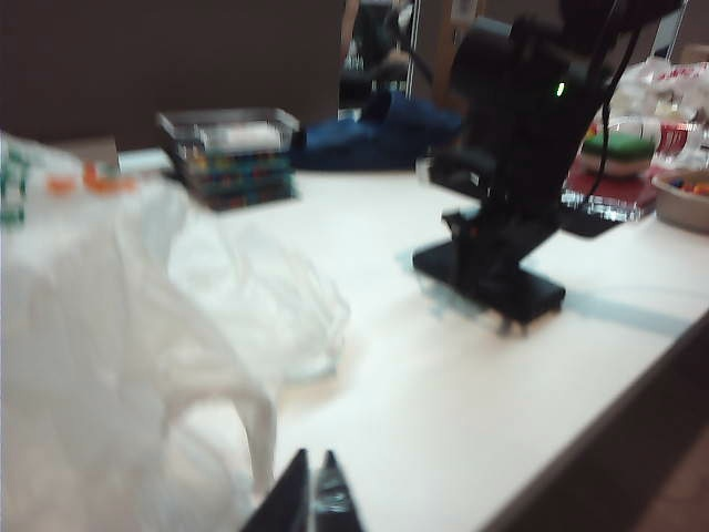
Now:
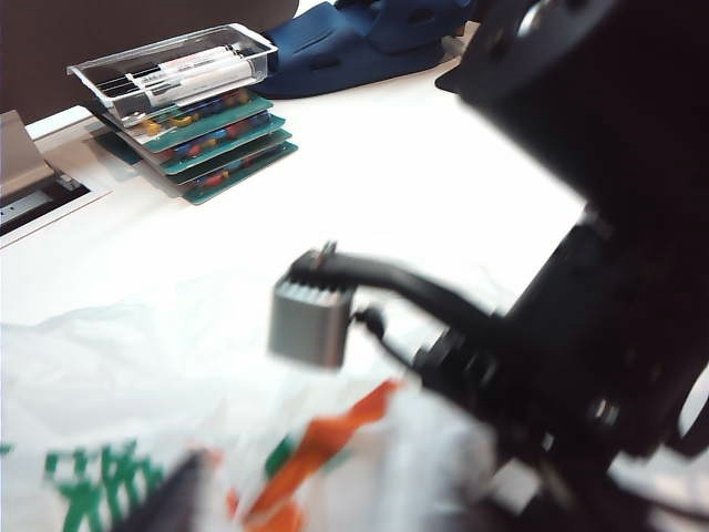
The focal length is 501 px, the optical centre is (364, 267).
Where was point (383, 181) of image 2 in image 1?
[355, 221]
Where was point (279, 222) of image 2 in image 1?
[270, 229]
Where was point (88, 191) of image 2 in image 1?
hidden
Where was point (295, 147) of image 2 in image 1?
[300, 196]
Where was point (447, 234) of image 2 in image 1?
[386, 253]
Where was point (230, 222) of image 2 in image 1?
[236, 224]
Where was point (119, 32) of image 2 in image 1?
[199, 108]
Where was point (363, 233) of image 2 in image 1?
[327, 244]
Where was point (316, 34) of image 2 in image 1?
[337, 131]
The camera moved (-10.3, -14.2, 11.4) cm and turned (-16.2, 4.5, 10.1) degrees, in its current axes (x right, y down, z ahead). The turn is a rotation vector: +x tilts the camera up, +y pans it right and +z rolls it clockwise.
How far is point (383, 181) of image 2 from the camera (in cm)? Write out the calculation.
In image 1: (355, 221)
Lens distortion: small
Corrected for the turn = (355, 221) rotated by (16.2, -4.5, -10.1) degrees = (292, 76)
Disparity in y = 76 - 181 = -105 px
Pixels from centre = 76 - 267 = -191 px
Depth = (focal length × move down - pixels from centre × move ahead) / disparity = (501 × (-14.2) - (-191) × 11.4) / (-105) = (-7114.2 - (-2177.4)) / (-105) = -4936.8 / (-105) = 47.0 cm
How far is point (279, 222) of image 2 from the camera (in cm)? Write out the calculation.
In image 1: (270, 229)
Lens distortion: small
Corrected for the turn = (270, 229) rotated by (16.2, -4.5, -10.1) degrees = (203, 101)
Disparity in y = 101 - 222 = -121 px
Pixels from centre = 101 - 267 = -166 px
Depth = (focal length × move down - pixels from centre × move ahead) / disparity = (501 × (-14.2) - (-166) × 11.4) / (-121) = (-7114.2 - (-1892.4)) / (-121) = -5221.8 / (-121) = 43.2 cm
